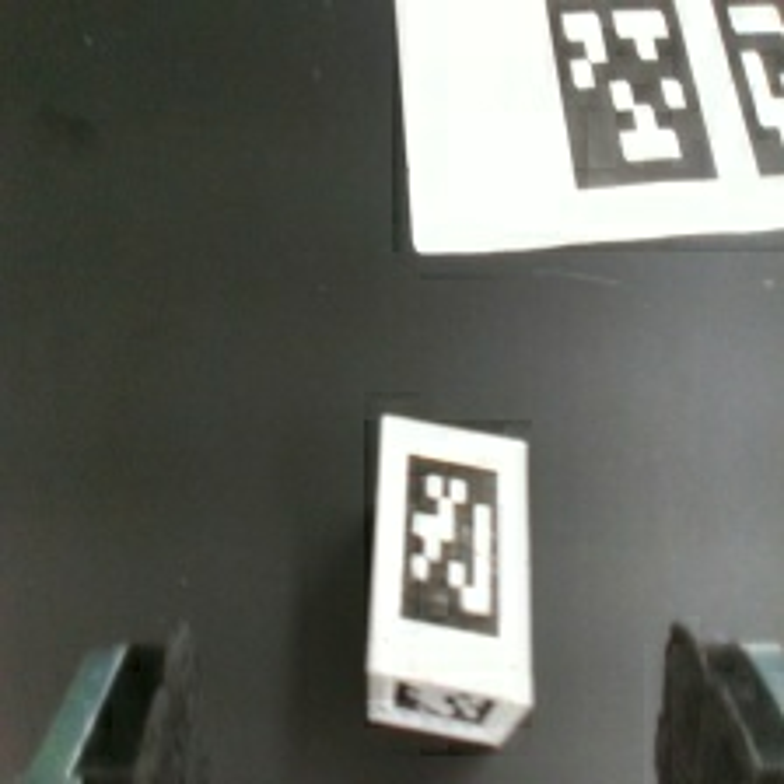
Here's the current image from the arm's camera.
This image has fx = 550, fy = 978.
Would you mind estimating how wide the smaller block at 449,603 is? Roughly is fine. about 3 cm
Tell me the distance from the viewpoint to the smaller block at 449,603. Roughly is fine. about 11 cm
